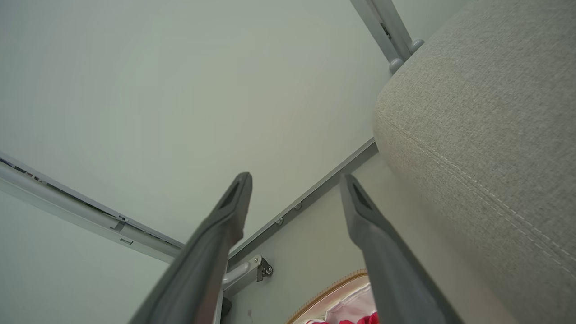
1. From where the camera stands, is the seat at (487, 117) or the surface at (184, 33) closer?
the seat at (487, 117)
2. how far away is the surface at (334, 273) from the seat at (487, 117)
21.6 in
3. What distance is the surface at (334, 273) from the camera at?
24.2 in
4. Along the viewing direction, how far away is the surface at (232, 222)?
3.3 in
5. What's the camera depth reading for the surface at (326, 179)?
31.0 in
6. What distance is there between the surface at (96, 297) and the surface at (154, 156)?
15.3 in
